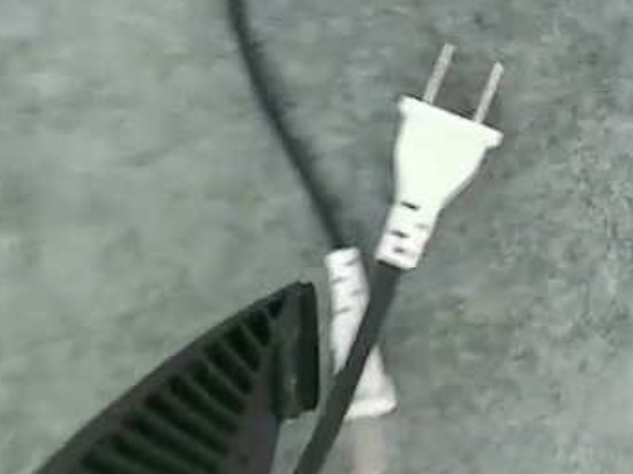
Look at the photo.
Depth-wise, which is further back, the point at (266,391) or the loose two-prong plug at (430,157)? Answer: The loose two-prong plug at (430,157).
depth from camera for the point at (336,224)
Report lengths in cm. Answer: 21.0 cm.
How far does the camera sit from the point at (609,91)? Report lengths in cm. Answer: 20.6 cm.
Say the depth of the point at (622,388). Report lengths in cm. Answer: 22.3 cm.
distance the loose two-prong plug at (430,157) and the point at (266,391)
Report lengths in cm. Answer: 9.9 cm.
